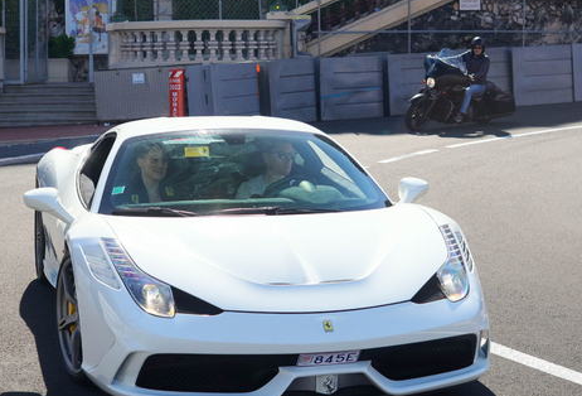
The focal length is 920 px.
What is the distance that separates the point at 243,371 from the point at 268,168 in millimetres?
1758

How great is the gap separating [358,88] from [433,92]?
3.13m

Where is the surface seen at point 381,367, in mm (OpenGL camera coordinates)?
(378, -710, -3847)

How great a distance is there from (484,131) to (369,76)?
3790 mm

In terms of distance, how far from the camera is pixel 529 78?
2072 cm

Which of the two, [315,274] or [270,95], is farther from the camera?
[270,95]

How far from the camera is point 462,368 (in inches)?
160

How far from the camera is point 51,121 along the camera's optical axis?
2215 cm

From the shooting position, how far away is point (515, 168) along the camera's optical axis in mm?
12446

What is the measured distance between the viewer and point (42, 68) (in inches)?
1007

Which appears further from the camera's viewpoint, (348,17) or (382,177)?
(348,17)

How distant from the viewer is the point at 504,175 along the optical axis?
11.8 m

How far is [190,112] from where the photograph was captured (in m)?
19.5

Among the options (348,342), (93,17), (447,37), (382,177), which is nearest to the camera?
(348,342)

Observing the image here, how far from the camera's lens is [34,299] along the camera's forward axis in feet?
20.3

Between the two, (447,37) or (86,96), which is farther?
(447,37)

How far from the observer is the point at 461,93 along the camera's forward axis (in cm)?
1701

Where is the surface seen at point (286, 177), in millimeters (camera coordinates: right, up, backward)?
(-25, 118, -5222)

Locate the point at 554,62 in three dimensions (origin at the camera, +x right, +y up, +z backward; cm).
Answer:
(594, 305, -2083)

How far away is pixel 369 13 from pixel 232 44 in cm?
625

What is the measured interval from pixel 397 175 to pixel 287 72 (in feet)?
26.0

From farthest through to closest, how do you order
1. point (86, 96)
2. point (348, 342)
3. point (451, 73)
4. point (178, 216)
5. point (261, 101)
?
1. point (86, 96)
2. point (261, 101)
3. point (451, 73)
4. point (178, 216)
5. point (348, 342)

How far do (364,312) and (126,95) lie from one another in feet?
58.2
